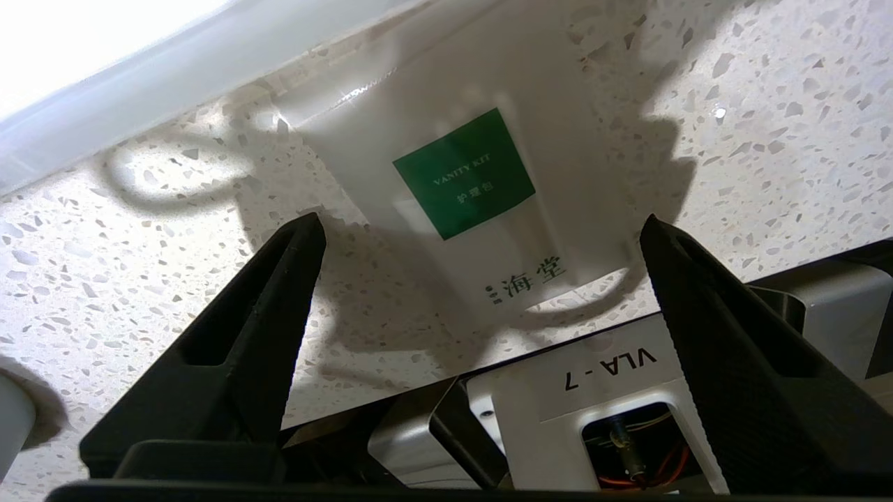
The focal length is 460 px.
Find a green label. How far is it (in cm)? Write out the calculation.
Pixel: (463, 173)
Endpoints: (419, 202), (516, 150)
Size in the image = sqrt((516 - 419)^2 + (202 - 150)^2) = 110 px
Real size ≈ 3.0 cm
Distance = focal length * real size / size in the image = 460 * 3.0 / 110 = 12.5 cm
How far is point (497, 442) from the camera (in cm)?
35.9
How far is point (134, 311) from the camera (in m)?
0.144
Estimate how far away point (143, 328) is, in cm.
14.9
